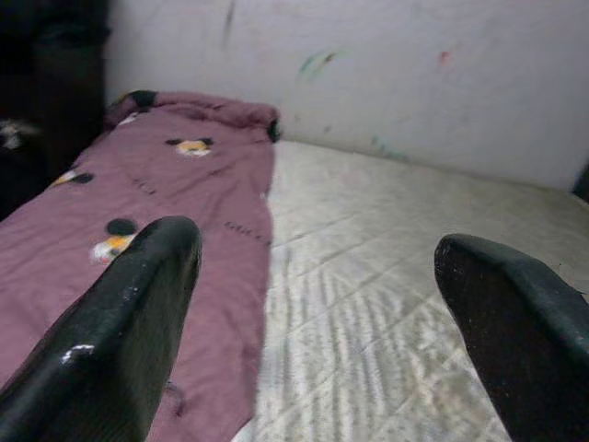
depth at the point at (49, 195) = 0.730 m
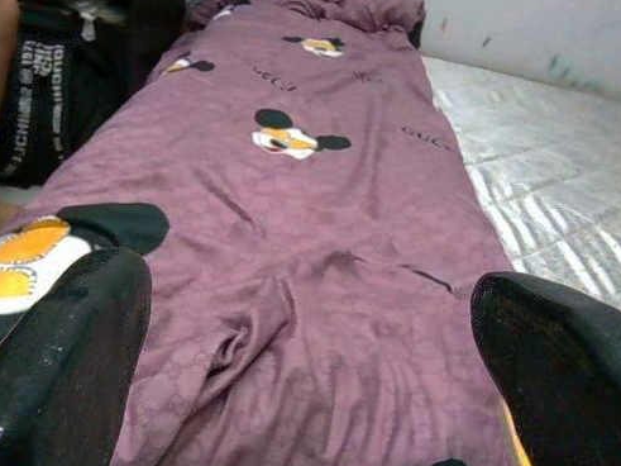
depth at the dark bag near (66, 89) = 1.049 m
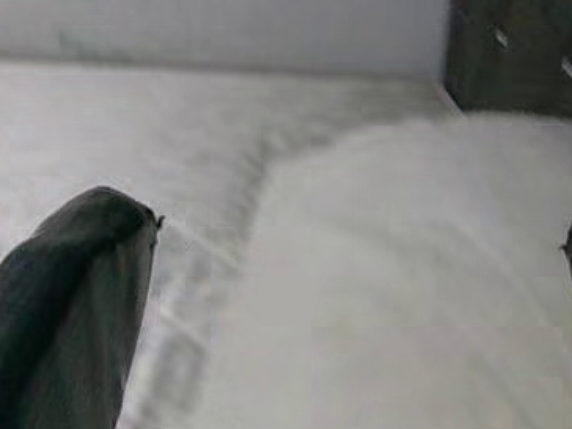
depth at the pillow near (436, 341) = 0.260 m
